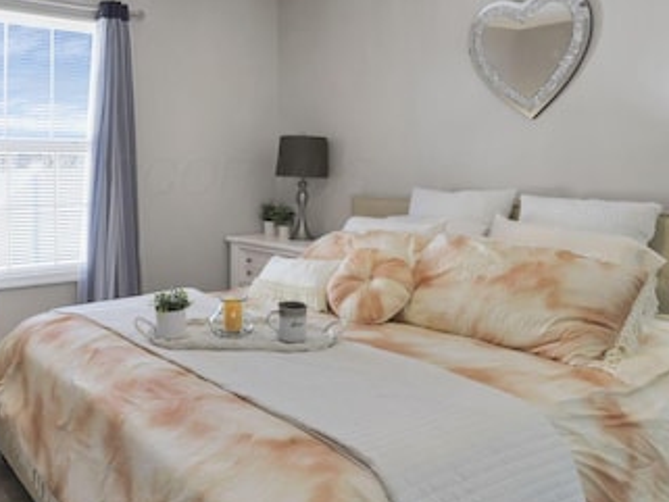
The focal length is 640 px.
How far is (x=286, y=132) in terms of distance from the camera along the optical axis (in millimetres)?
4667

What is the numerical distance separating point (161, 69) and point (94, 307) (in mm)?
1889

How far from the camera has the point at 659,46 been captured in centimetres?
294

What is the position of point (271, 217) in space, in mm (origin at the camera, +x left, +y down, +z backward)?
(447, -237, -4456)

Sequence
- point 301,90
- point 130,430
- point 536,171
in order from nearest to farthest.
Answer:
1. point 130,430
2. point 536,171
3. point 301,90

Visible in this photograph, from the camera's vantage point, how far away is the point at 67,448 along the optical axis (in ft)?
6.49

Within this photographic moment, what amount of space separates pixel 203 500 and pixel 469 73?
110 inches

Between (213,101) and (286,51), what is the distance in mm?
703

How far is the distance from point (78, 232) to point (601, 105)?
9.51ft

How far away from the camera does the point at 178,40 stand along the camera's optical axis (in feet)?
13.2

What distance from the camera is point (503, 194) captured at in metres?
3.35

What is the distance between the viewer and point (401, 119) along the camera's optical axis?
12.9 ft

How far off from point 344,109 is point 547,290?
7.22 ft

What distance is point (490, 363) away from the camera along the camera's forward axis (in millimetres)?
2206

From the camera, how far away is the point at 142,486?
1614 mm

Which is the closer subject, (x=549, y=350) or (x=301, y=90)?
(x=549, y=350)

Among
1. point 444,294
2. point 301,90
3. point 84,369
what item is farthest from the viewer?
point 301,90

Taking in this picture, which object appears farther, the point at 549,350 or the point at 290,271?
the point at 290,271

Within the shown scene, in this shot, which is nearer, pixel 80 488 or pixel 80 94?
pixel 80 488

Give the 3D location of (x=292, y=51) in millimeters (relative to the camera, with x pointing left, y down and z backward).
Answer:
(306, -1444, -4523)

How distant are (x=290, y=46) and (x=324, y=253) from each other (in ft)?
6.88

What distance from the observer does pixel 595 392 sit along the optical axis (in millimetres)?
2029

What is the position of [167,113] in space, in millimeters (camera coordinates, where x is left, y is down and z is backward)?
(1095, -899, -4041)
